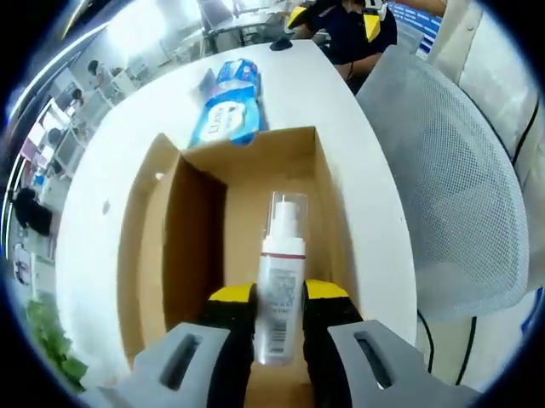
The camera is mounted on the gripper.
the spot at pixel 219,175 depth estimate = 0.225 m
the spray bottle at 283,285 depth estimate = 0.096 m
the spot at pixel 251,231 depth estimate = 0.224 m
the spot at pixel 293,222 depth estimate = 0.113 m
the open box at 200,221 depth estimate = 0.202 m
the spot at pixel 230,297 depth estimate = 0.085 m
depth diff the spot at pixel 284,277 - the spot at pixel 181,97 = -0.310 m
